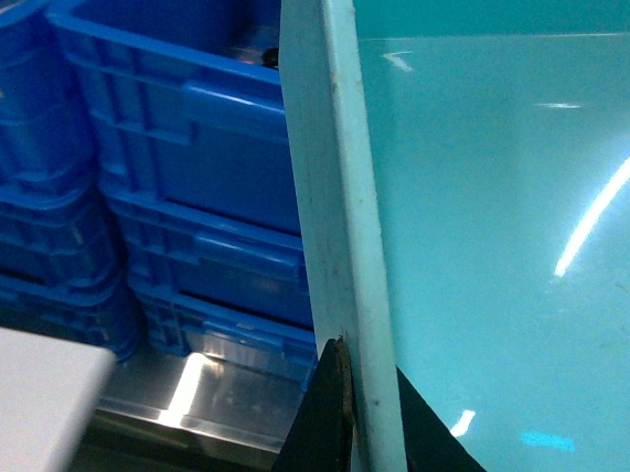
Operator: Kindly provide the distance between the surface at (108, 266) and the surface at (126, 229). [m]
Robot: Approx. 0.071 m
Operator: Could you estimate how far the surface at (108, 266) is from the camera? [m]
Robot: Approx. 0.503 m
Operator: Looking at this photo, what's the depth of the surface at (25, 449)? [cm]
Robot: Approx. 31.4 cm
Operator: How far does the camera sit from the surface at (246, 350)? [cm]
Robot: Approx. 59.8 cm
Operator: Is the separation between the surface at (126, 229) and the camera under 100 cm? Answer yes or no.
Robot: Yes
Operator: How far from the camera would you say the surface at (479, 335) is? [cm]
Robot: Approx. 16.1 cm
